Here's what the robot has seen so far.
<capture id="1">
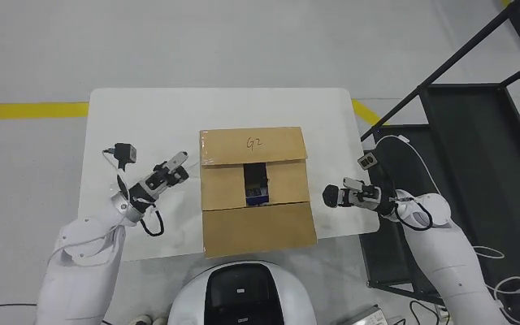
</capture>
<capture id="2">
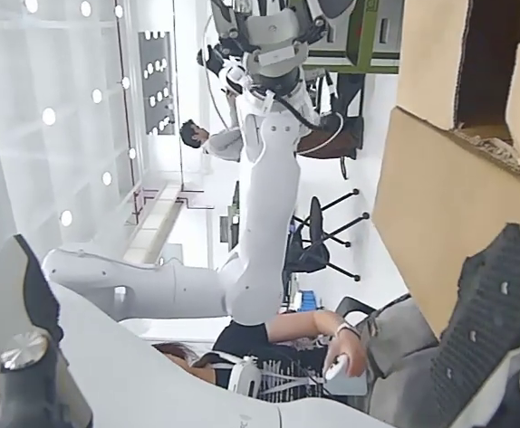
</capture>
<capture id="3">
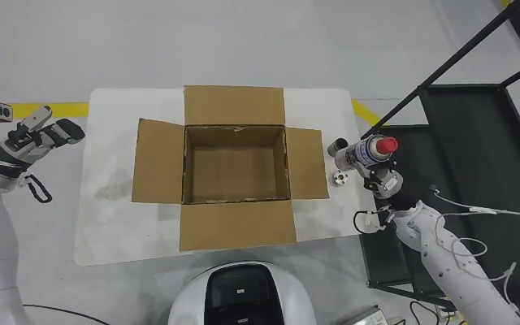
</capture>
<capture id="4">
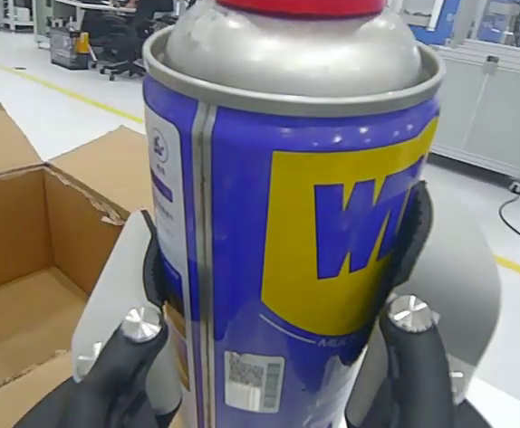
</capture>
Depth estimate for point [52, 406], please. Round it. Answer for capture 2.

7 centimeters

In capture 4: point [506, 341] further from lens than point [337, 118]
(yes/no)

yes

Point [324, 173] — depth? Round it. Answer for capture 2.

465 centimeters

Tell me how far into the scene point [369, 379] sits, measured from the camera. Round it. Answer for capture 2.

114 centimeters

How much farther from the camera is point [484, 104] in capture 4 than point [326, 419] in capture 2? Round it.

253 centimeters

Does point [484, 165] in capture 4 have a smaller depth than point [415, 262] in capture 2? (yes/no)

no

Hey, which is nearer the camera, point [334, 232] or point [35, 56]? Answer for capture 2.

point [334, 232]

